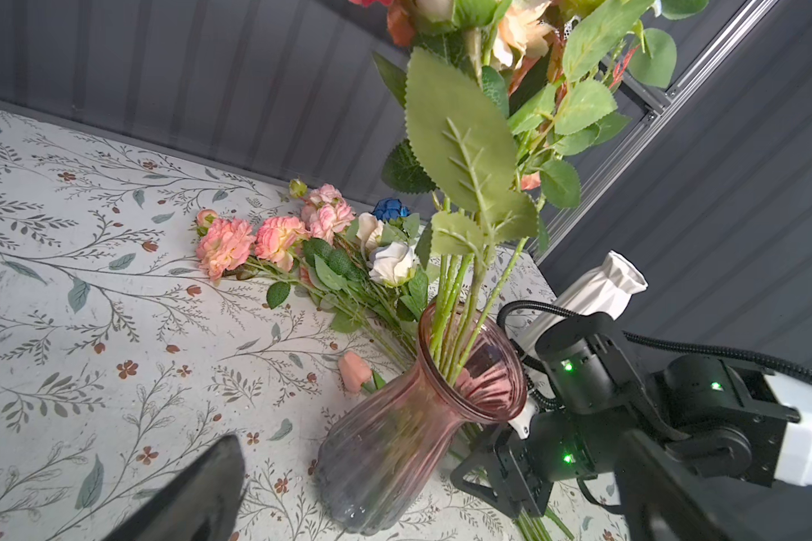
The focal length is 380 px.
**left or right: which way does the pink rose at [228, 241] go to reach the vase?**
right

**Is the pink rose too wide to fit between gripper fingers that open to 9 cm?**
No

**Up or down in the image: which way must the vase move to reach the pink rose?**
up

